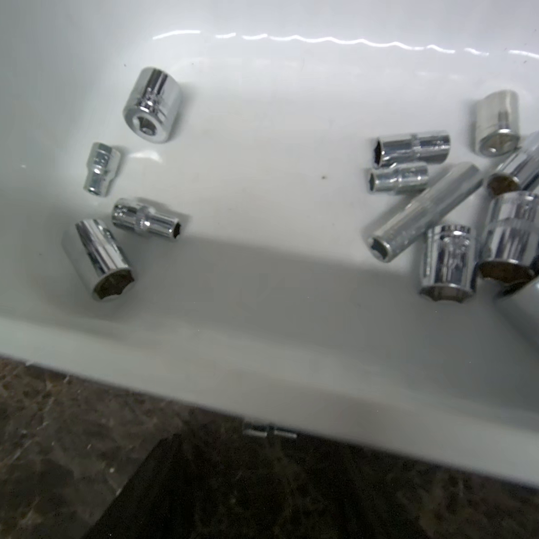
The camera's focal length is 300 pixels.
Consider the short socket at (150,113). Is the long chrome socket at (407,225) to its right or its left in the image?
right
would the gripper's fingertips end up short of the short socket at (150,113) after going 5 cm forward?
Yes
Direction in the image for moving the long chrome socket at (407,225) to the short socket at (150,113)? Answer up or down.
up
